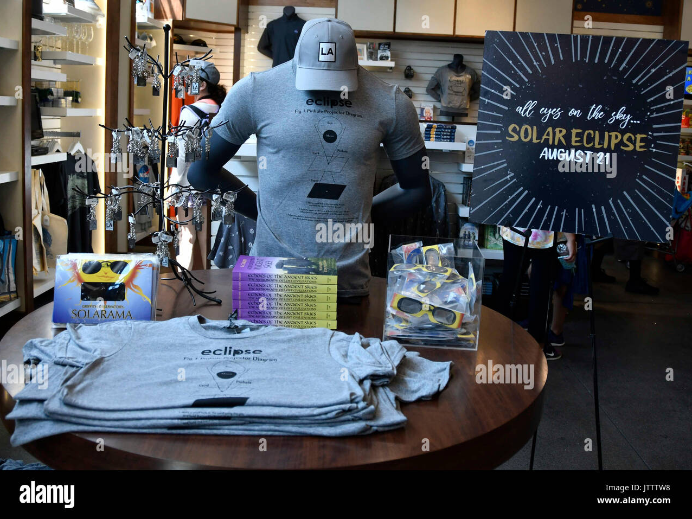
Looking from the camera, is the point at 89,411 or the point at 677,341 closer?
the point at 89,411

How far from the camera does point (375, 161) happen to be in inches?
75.1

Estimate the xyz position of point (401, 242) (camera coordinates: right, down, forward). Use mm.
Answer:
(137, -42, 1629)

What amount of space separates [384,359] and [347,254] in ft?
2.16

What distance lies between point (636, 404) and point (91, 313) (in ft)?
9.84

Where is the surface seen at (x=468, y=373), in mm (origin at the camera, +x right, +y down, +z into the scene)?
(248, 231, 1333)

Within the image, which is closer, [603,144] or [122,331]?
[122,331]

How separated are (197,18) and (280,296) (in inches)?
232

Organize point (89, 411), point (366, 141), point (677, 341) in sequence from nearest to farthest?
1. point (89, 411)
2. point (366, 141)
3. point (677, 341)

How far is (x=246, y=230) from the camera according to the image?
13.5ft

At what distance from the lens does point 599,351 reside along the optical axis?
4335 millimetres

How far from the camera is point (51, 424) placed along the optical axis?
1.02m

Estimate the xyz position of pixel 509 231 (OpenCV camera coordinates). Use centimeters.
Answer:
(98, -17, 394)

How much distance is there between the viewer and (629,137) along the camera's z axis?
2.07 meters

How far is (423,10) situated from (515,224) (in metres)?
5.21

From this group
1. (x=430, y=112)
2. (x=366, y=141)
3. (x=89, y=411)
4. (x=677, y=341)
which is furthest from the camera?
(x=430, y=112)

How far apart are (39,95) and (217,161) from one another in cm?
309

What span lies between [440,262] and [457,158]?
397 cm

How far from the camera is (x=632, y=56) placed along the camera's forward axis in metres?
2.05

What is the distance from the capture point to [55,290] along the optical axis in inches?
58.3

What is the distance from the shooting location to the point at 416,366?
4.24 ft

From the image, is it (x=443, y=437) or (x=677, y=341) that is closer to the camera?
(x=443, y=437)

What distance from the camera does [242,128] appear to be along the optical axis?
1899 mm
